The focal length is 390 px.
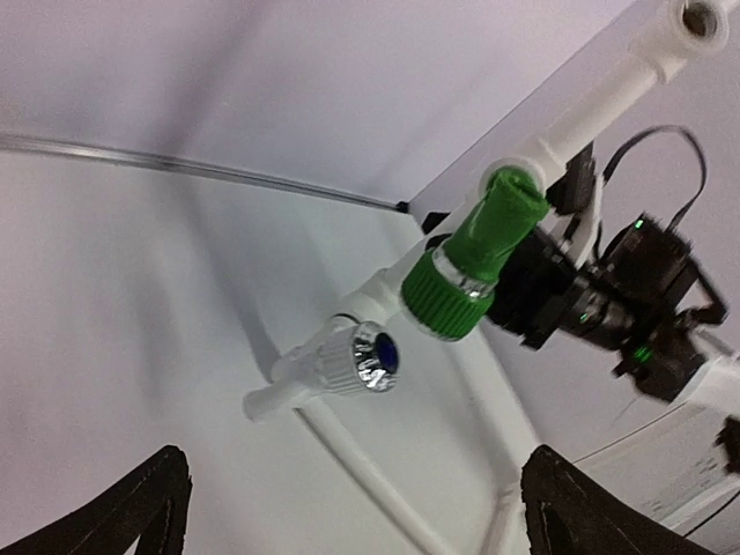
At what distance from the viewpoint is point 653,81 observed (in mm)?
168

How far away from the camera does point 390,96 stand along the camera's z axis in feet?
1.92

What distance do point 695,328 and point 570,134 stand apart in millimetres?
205

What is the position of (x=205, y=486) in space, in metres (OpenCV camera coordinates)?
(-0.126, 0.176, 0.271)

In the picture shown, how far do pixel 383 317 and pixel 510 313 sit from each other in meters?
0.09

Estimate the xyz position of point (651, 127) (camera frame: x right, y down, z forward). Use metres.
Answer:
(0.549, -0.268, 0.569)

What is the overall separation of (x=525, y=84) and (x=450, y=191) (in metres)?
0.29

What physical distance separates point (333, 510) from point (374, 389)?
0.23 meters

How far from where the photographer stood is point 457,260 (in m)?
0.15

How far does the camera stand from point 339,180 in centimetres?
72.1

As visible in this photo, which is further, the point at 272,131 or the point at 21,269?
the point at 272,131

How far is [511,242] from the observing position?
135mm

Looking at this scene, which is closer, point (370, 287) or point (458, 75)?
point (370, 287)

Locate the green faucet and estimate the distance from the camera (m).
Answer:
(474, 260), 0.146 m

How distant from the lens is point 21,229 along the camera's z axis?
27.3cm

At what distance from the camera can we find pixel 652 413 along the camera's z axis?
556 millimetres

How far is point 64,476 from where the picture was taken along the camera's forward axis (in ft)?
0.65

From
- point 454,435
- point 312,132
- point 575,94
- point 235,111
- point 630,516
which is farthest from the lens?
point 575,94

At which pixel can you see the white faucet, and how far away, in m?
[348,363], 0.188 m
